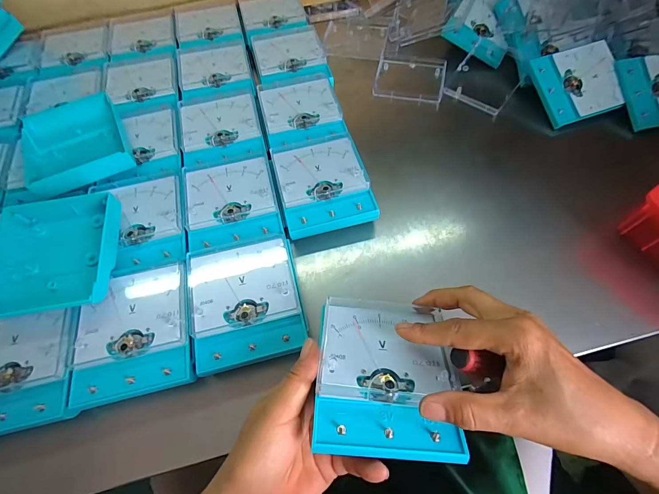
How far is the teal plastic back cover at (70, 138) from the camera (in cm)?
39.8
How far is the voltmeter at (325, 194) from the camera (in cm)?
38.5
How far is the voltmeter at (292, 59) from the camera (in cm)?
49.4
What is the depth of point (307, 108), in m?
0.424
